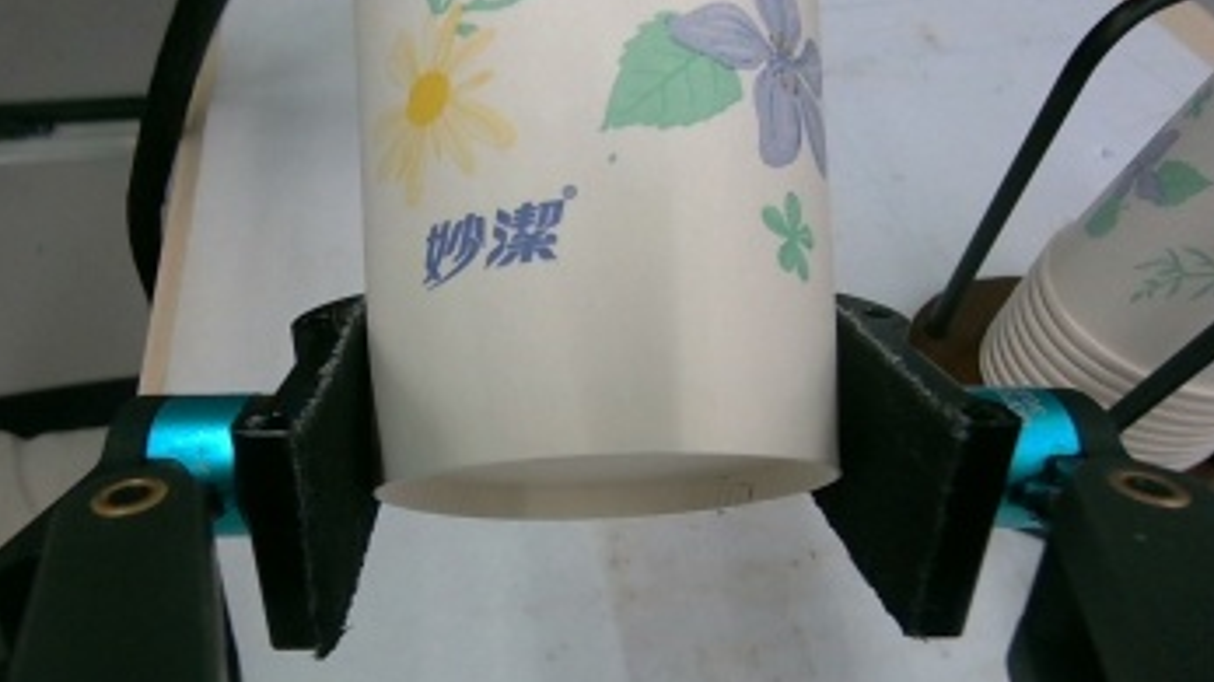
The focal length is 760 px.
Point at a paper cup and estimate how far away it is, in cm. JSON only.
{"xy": [600, 295], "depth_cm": 7.8}
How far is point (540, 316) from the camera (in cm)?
7.9
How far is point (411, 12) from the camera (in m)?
0.09
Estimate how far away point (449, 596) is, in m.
0.23
